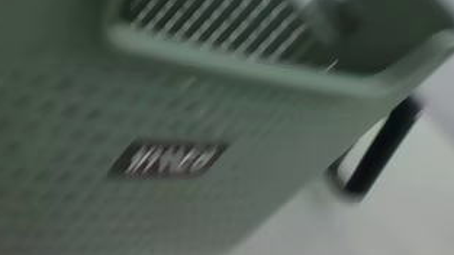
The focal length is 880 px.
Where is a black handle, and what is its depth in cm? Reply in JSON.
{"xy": [350, 186], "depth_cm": 61.6}
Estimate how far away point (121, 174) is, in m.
0.324
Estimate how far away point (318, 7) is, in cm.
60.0
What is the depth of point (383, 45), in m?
0.472
